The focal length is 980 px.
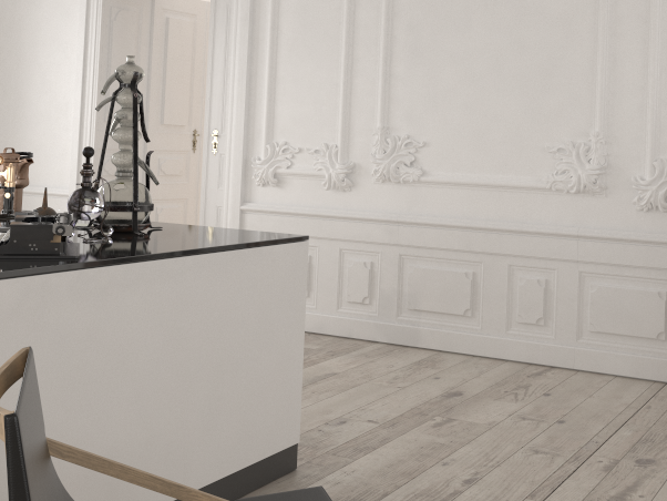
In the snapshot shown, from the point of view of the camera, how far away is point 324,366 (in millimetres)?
5640

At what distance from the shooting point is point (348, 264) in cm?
640

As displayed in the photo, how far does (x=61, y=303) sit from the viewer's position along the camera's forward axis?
2.78 meters

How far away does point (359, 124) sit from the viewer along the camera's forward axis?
6.29m

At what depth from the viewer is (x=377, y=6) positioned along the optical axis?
20.2ft

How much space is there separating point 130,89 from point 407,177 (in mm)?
2727

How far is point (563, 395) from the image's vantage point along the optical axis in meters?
5.11

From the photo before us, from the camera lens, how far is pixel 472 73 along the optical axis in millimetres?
5864

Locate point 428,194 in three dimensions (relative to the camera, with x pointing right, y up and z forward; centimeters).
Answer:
(59, 34, 608)

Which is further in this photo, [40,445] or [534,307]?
[534,307]

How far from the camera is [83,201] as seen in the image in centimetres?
341

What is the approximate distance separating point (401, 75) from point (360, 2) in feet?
1.89

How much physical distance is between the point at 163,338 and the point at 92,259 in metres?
0.40

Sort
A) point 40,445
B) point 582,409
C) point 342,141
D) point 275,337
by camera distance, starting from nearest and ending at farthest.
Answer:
point 40,445 → point 275,337 → point 582,409 → point 342,141

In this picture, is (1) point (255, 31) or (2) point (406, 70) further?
(1) point (255, 31)

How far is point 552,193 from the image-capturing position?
5.66 m

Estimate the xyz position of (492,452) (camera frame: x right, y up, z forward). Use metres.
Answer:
(0.66, -0.82, 4.15)

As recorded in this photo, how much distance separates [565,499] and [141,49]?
5417 millimetres

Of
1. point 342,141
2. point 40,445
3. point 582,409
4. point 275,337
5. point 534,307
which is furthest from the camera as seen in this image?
point 342,141

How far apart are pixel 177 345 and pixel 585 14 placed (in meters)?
3.40

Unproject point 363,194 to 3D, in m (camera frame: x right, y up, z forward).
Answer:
(0.19, 0.36, 6.31)

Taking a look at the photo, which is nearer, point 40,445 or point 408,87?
point 40,445

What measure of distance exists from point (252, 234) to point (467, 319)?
2.53 meters
